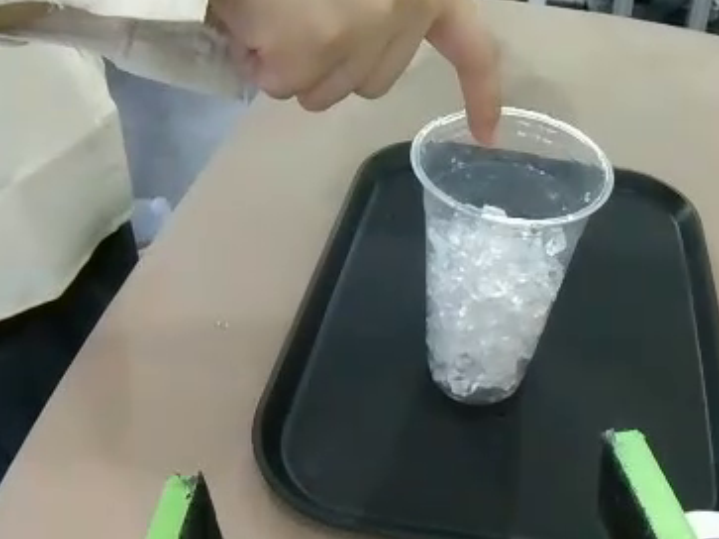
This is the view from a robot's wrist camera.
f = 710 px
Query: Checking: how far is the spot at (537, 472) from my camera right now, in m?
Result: Roughly 0.367 meters.
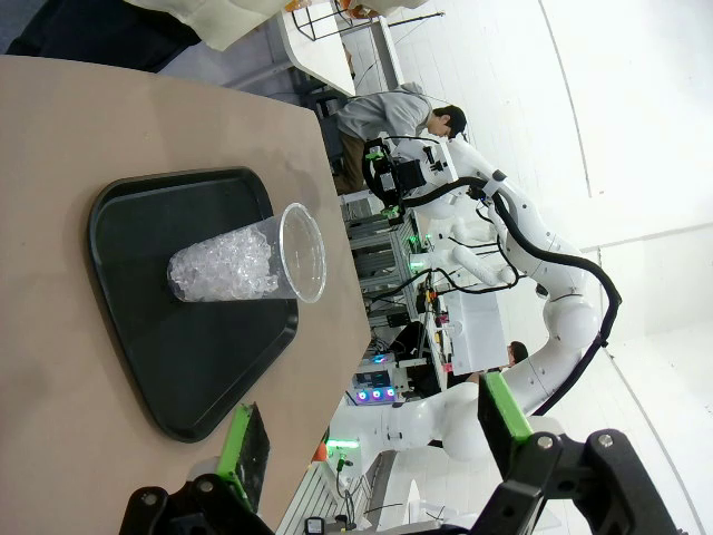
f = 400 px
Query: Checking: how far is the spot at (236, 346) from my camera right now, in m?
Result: Roughly 0.488 meters.
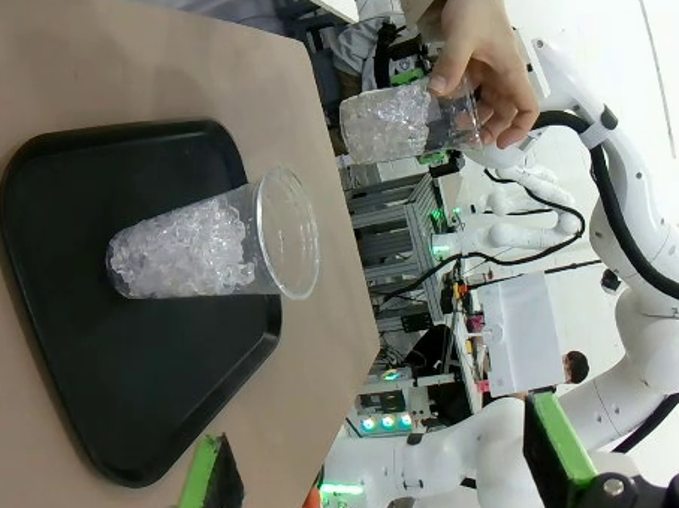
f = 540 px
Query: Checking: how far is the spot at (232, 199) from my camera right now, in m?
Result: Roughly 0.351 meters.
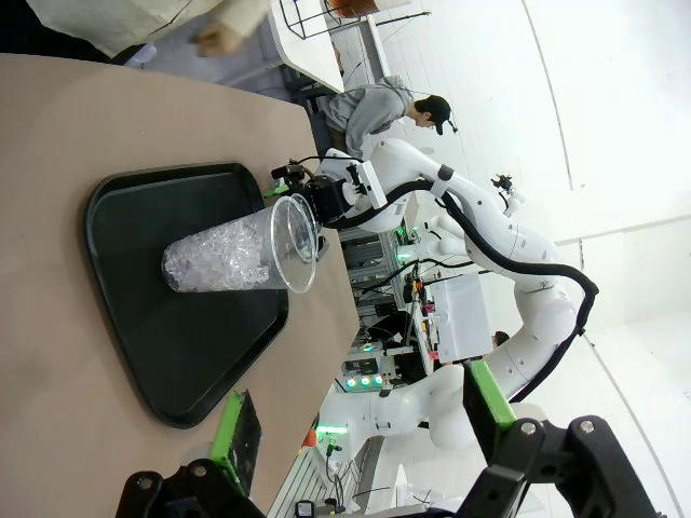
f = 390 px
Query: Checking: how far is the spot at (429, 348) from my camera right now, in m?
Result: Roughly 2.933 meters.
